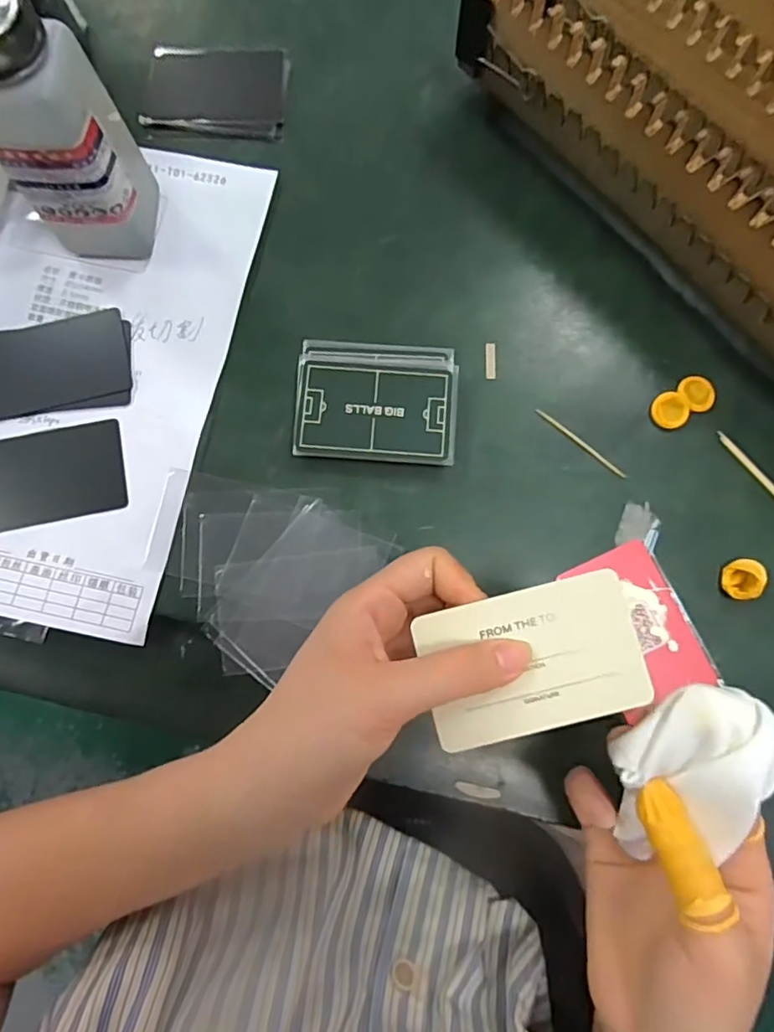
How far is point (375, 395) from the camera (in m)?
0.31
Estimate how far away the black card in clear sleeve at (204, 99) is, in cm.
36.5
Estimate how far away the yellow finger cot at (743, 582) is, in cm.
29.4
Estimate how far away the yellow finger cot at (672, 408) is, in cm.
31.7
